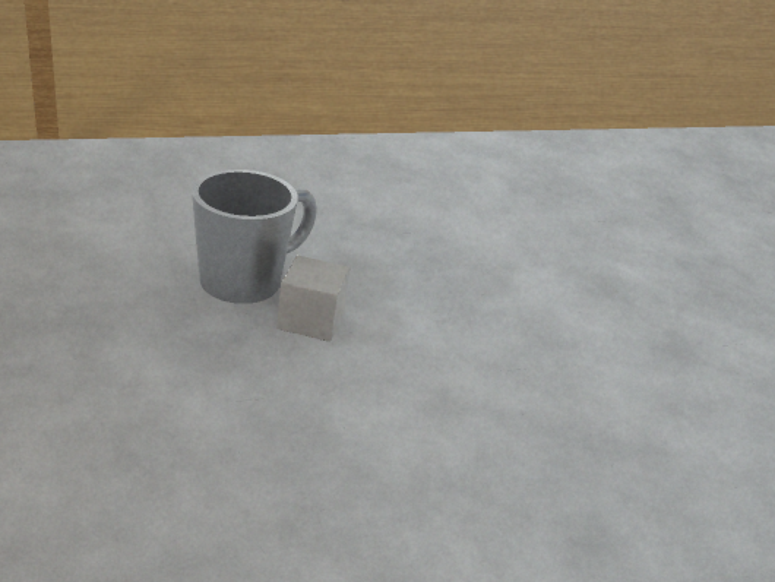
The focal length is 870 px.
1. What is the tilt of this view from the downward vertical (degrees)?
57 degrees
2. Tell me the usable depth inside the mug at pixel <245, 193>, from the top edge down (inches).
2.7 inches
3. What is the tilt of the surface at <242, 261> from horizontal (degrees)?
84 degrees
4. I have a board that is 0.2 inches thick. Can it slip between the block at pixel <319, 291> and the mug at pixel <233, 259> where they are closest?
Yes
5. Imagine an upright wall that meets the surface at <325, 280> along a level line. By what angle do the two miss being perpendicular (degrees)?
0 degrees
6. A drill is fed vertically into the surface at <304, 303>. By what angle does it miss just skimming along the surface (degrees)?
0 degrees
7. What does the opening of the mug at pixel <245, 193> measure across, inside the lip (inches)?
2.5 inches
